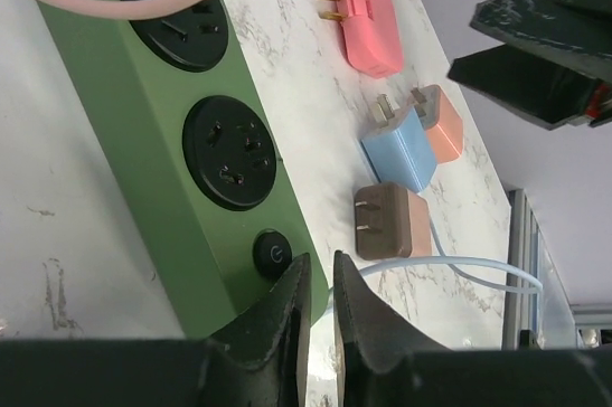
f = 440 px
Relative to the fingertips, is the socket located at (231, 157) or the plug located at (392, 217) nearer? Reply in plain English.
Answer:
When the socket located at (231, 157) and the plug located at (392, 217) are compared by distance to the fingertips, the closer is the socket.
